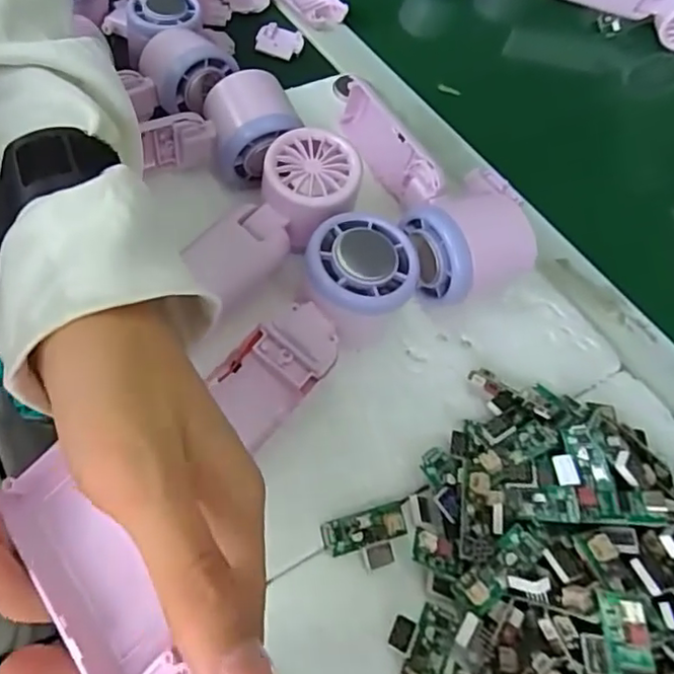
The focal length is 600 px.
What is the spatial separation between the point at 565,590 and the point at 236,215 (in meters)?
0.21

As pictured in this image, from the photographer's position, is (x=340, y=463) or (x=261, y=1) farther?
(x=261, y=1)

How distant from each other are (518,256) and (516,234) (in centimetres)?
1.2

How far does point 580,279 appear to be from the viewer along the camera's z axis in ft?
1.39

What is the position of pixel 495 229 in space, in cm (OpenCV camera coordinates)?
(8.3, -6.2, 34.6)

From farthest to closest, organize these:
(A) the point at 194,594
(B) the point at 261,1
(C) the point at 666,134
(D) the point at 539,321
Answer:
(C) the point at 666,134
(B) the point at 261,1
(D) the point at 539,321
(A) the point at 194,594

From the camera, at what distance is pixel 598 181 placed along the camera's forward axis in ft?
2.88

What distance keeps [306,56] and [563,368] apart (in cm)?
29.5

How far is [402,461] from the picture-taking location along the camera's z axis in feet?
1.07

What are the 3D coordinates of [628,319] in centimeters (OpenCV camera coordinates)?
(17.0, -1.8, 41.3)

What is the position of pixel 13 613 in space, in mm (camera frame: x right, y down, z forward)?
(-100, 82, 189)

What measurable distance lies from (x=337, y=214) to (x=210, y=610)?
0.20 meters

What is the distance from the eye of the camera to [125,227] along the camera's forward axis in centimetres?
19.2

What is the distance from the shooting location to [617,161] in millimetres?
852

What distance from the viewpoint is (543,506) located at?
30.4cm

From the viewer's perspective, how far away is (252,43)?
1.489ft

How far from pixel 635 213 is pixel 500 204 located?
2.028 feet

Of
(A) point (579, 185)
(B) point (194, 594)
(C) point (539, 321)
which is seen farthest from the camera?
(A) point (579, 185)

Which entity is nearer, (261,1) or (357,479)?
(357,479)

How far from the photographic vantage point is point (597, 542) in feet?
0.94

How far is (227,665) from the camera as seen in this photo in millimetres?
160

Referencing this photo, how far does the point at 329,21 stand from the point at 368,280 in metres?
0.31

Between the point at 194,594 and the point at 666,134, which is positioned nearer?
the point at 194,594
